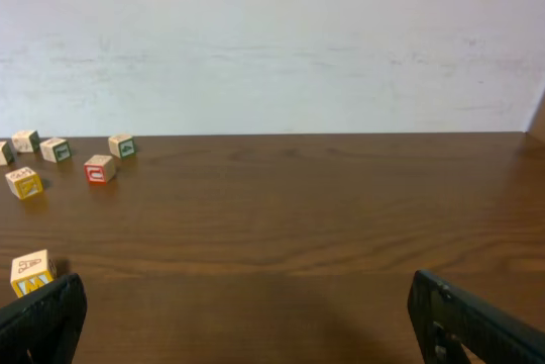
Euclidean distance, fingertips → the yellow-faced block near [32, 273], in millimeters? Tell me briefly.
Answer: Looks like 269 mm.
